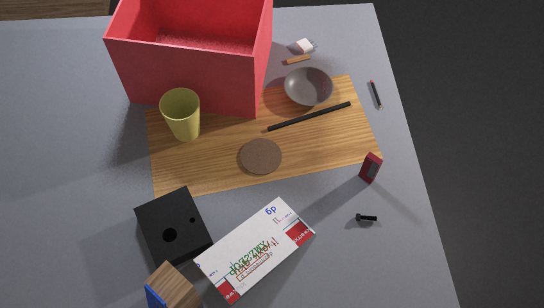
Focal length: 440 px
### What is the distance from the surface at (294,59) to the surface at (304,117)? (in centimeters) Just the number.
18

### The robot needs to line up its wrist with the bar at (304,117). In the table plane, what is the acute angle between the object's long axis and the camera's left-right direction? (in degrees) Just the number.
21

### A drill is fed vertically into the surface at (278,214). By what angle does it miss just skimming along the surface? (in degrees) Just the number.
79

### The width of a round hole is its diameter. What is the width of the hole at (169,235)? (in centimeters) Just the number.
3

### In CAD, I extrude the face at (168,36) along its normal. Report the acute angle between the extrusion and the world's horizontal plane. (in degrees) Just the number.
90

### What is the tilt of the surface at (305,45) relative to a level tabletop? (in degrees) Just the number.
1

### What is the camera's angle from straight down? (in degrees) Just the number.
30

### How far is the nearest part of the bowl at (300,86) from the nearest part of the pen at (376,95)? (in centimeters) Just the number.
10

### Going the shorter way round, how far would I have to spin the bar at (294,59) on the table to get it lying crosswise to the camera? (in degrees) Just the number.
19

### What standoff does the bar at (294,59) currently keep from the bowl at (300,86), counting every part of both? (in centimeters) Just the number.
4

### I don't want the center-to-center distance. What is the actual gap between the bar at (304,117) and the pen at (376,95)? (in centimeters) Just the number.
7

